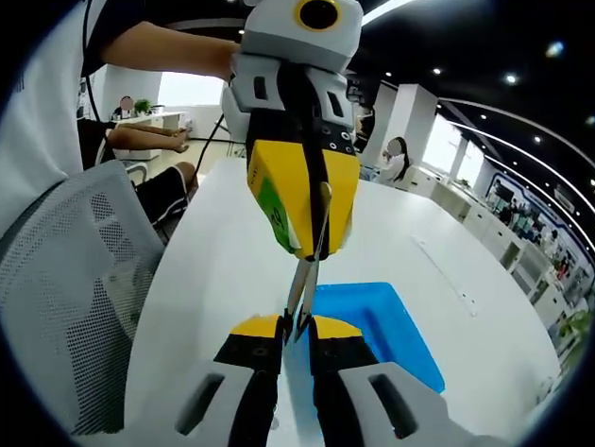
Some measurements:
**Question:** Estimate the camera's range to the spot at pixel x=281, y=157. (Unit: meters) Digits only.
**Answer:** 0.077

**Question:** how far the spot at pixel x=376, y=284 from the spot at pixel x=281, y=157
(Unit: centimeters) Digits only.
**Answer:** 22.0

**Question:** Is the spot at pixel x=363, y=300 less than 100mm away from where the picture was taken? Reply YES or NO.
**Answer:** NO

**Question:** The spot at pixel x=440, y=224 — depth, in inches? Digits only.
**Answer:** 27.0

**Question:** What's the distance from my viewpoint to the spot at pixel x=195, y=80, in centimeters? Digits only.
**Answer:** 307.7

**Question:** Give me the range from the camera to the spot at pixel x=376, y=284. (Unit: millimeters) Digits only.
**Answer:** 236

